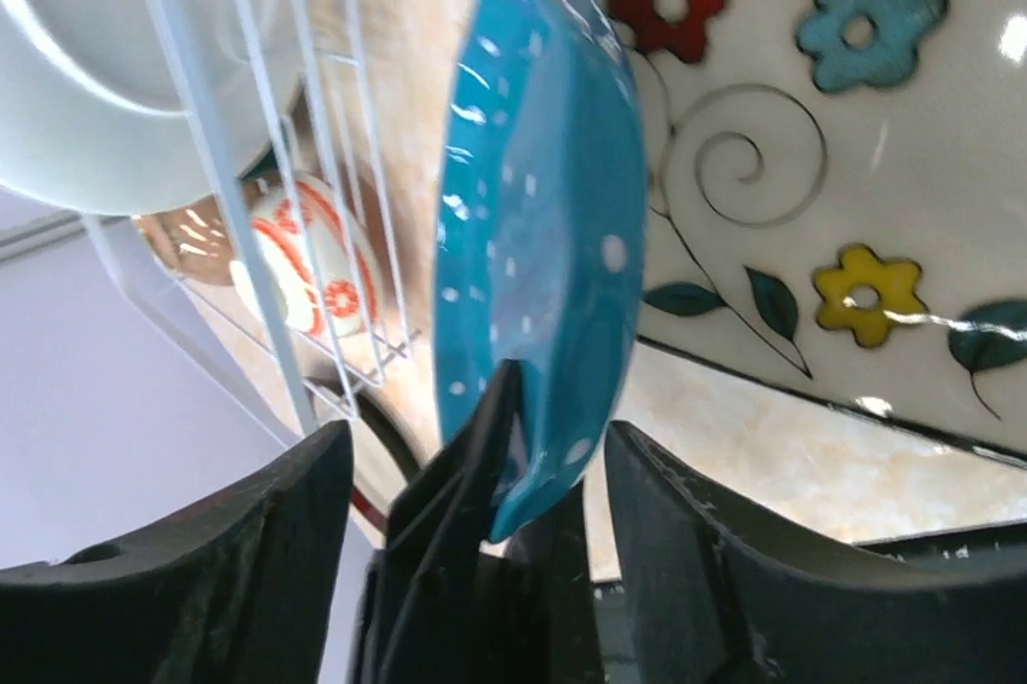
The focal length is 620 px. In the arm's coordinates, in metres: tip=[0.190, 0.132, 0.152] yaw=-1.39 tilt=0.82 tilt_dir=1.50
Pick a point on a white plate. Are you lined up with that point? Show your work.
White plate: pixel (32, 84)
Where the gripper would land if lowered straight down: (743, 245)
Offset right in the image: about -0.187 m
Offset up in the image: about 0.047 m
Image right, in the arm's axes = (cos(yaw), sin(yaw)) = (cos(-1.39), sin(-1.39)) = (0.180, -0.984)
Image up, in the arm's axes = (-sin(yaw), cos(yaw)) = (0.984, 0.180)
Move = offset right * image right + offset up * image up = -0.187 * (0.180, -0.984) + 0.047 * (0.984, 0.180) = (0.013, 0.192) m
New position = tip + move = (0.190, 0.132) + (0.013, 0.192) = (0.203, 0.324) m
Length of the move = sqrt(0.013^2 + 0.192^2) = 0.192 m
Lined up (within 0.02 m)? 0.192 >= 0.02, so no
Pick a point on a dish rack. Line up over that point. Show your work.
Dish rack: pixel (334, 71)
Where the gripper would land if lowered straight down: (743, 245)
Offset right in the image: about -0.260 m
Offset up in the image: about 0.007 m
Image right, in the arm's axes = (cos(yaw), sin(yaw)) = (cos(-1.39), sin(-1.39)) = (0.180, -0.984)
Image up, in the arm's axes = (-sin(yaw), cos(yaw)) = (0.984, 0.180)
Move = offset right * image right + offset up * image up = -0.260 * (0.180, -0.984) + 0.007 * (0.984, 0.180) = (-0.040, 0.257) m
New position = tip + move = (0.190, 0.132) + (-0.040, 0.257) = (0.150, 0.389) m
Length of the move = sqrt((-0.040)^2 + 0.257^2) = 0.260 m
Lined up already (within 0.02 m)? 0.260 >= 0.02, so no
